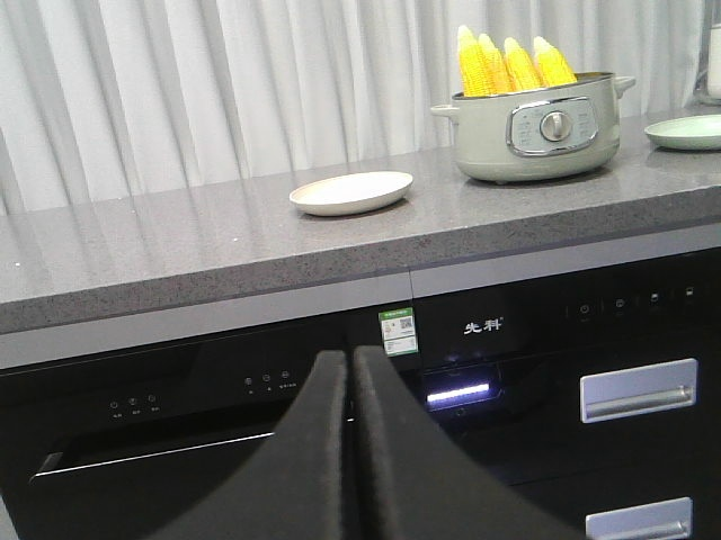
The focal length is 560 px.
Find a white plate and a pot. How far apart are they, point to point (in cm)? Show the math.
White plate: pixel (702, 126), depth: about 96.5 cm
Pot: pixel (542, 134), depth: about 77.1 cm
Offset in the image plane: about 34.5 cm
Depth offset = 96.5 - 77.1 = 19.4 cm
Total distance = sqrt(offset in the image plane^2 + depth offset^2) = sqrt(34.5^2 + 19.4^2) = 39.6 cm
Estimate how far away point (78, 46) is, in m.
1.205
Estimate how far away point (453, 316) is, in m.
0.740
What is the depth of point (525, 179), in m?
0.815
